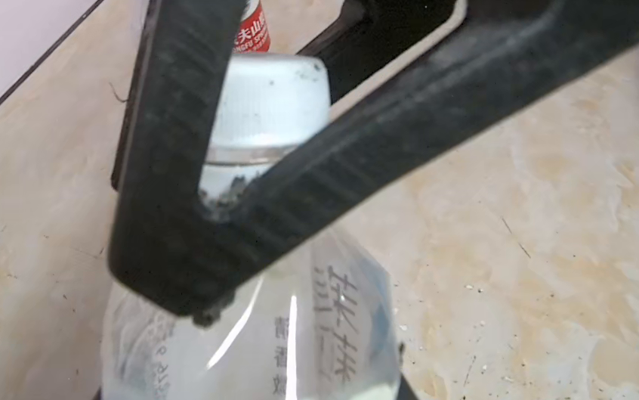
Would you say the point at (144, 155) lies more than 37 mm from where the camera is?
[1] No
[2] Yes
2
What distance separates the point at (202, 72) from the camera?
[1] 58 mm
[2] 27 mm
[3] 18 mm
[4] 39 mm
1
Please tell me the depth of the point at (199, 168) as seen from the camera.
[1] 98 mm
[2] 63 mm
2
